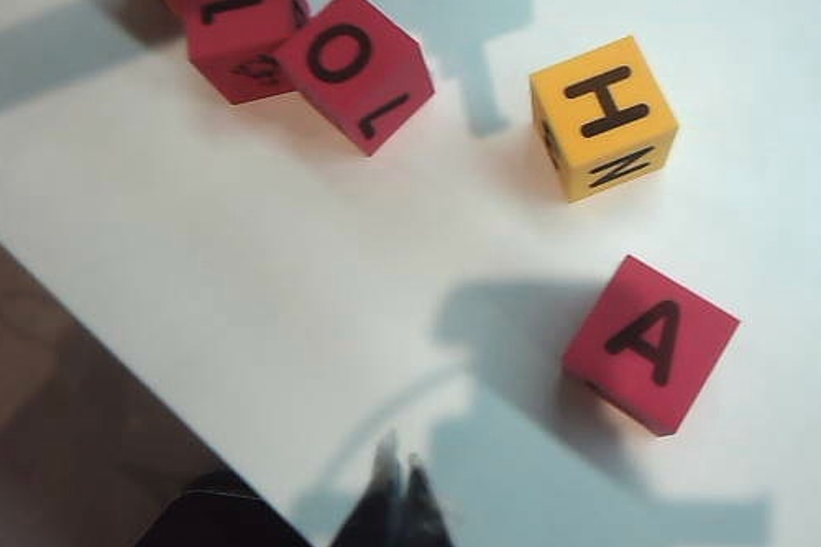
Is the yellow block at x=605, y=117's pixel column index in the image lower than the blocks's?
no
If the two objects switched spots, which would shift right in the camera's view, the yellow block at x=605, y=117 or the blocks?
the blocks
